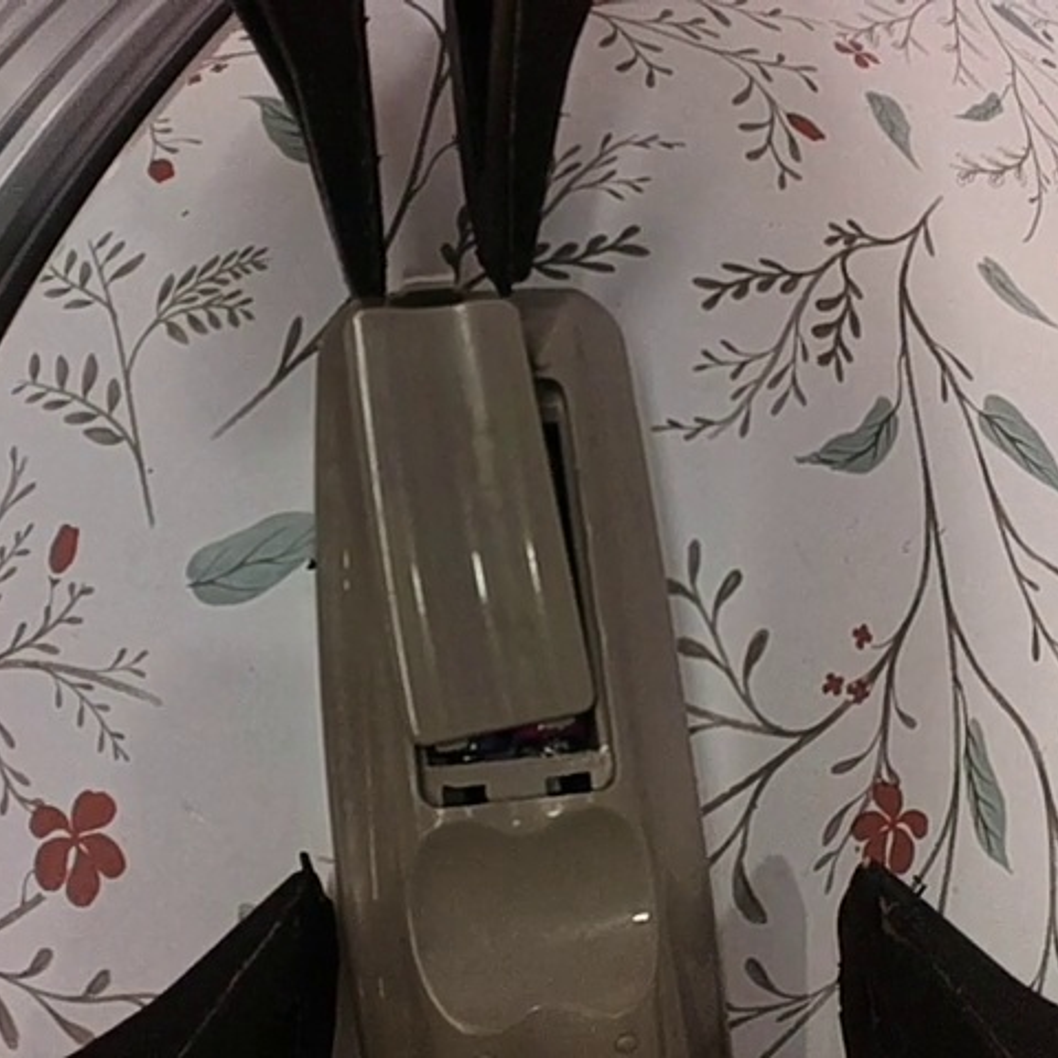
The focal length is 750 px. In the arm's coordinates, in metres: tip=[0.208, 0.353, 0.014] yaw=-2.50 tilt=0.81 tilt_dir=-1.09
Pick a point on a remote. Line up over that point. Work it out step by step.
Remote: at (519, 926)
Going straight down, the gripper lands at: (585, 908)
Offset right in the image ≈ -0.010 m
Offset up in the image ≈ 0.000 m
Image right, in the arm's axes = (cos(yaw), sin(yaw)) = (cos(-2.50), sin(-2.50)) = (-0.801, -0.598)
Image up, in the arm's axes = (-sin(yaw), cos(yaw)) = (0.598, -0.801)
Move = offset right · image right + offset up · image up = -0.010 · (-0.801, -0.598) + 0.000 · (0.598, -0.801) = (0.008, 0.006) m
Target = tip + move = (0.208, 0.353) + (0.008, 0.006) = (0.216, 0.359) m
Distance to move = √(0.008² + 0.006²) = 0.010 m
Already lined up (within 0.02 m)? 0.010 < 0.02, so yes
